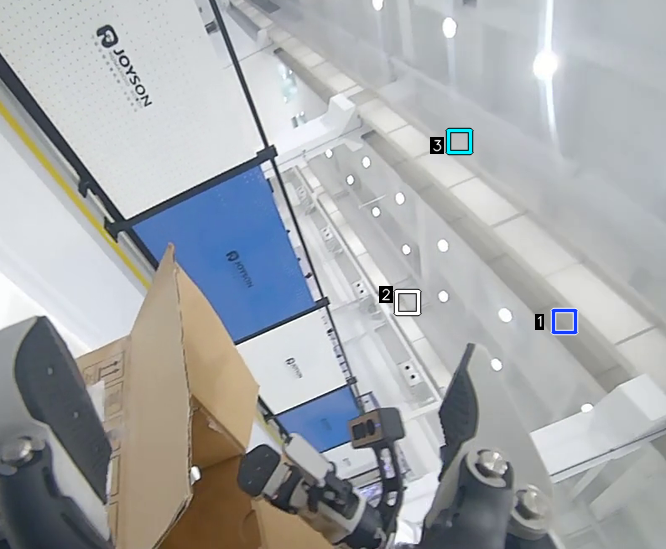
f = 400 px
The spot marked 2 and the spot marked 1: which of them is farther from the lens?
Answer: The spot marked 2.
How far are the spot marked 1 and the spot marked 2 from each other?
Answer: 10.5 ft.
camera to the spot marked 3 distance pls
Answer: 32.2 ft.
